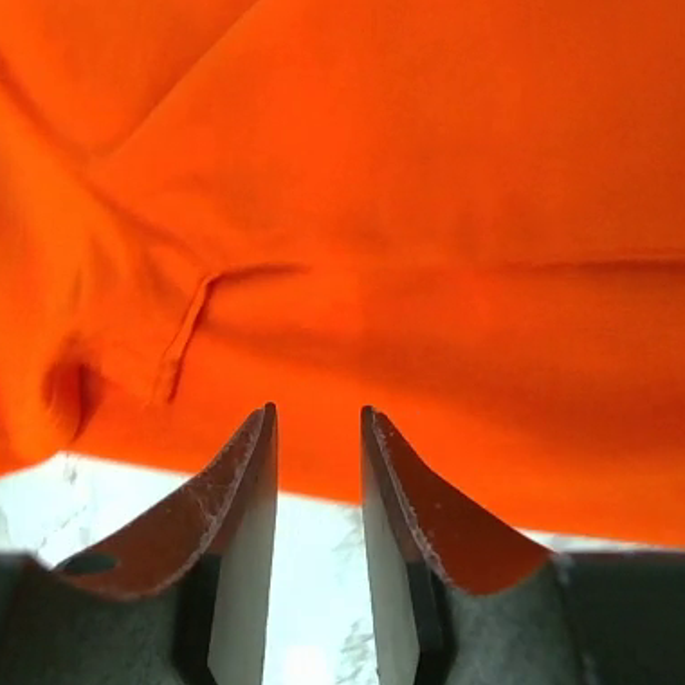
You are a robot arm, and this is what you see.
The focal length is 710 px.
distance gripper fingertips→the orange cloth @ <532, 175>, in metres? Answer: 0.083 m
